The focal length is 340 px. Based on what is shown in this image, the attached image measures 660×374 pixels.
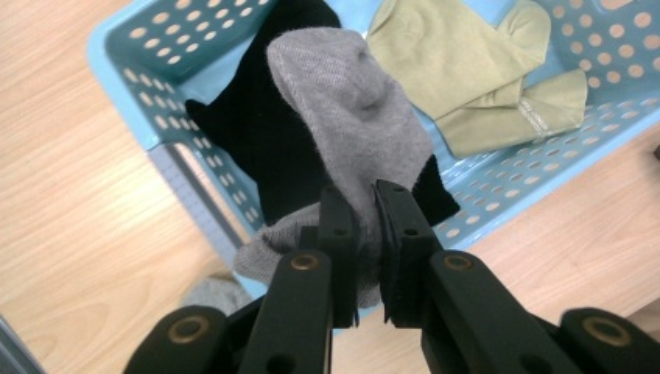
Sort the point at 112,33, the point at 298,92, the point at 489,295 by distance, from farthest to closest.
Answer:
the point at 112,33, the point at 298,92, the point at 489,295

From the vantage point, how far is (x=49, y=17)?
0.243m

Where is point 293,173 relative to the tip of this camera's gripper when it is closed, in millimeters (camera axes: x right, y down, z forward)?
(-37, -16, 141)

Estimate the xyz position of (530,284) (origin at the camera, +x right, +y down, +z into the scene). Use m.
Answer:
(0.177, 0.086, 0.293)

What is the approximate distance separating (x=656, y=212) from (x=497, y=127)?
18.0 centimetres

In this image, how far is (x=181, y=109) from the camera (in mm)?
229

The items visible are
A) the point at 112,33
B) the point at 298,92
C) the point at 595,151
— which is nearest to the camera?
the point at 298,92

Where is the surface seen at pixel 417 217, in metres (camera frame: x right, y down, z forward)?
(0.023, 0.008, 0.085)

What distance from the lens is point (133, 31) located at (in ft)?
0.599

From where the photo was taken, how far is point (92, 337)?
0.270 m

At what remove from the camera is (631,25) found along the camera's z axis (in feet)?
0.704

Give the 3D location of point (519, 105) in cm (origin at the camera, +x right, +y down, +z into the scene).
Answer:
(14.2, -6.0, 25.0)

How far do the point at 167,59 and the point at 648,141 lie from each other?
391 millimetres

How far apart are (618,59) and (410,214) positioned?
24.8cm

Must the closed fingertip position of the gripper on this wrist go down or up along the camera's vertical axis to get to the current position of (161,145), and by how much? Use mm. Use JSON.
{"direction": "up", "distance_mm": 28}

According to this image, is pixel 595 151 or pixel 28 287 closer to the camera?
pixel 595 151

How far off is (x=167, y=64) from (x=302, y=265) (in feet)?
0.703

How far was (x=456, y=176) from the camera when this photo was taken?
27.3 cm

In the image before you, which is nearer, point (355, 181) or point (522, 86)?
point (355, 181)

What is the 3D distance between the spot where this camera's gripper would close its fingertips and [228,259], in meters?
0.107

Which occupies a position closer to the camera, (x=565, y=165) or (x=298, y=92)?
(x=298, y=92)

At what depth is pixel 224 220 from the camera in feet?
0.639

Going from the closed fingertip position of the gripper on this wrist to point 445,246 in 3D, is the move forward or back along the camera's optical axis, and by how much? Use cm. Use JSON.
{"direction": "forward", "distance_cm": 8.7}

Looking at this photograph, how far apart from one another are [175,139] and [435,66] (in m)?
0.191

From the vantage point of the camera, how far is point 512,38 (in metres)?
0.250

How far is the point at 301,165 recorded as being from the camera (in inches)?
10.01

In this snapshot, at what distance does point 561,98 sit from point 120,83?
29.1 centimetres
